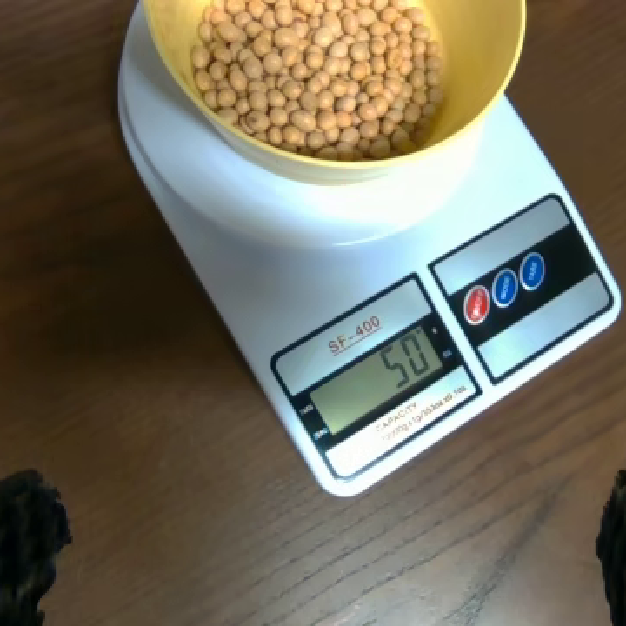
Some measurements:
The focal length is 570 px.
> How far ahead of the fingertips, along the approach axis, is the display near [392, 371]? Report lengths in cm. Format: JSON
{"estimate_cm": 11.6}
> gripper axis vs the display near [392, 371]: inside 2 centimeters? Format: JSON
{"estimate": false}
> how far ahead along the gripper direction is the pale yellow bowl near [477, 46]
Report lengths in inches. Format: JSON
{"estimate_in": 5.9}
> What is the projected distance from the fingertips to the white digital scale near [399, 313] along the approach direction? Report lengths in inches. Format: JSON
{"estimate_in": 5.0}
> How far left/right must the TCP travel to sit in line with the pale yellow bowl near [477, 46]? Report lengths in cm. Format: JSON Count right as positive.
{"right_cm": 5.0}
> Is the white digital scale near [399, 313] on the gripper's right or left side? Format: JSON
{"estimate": "right"}
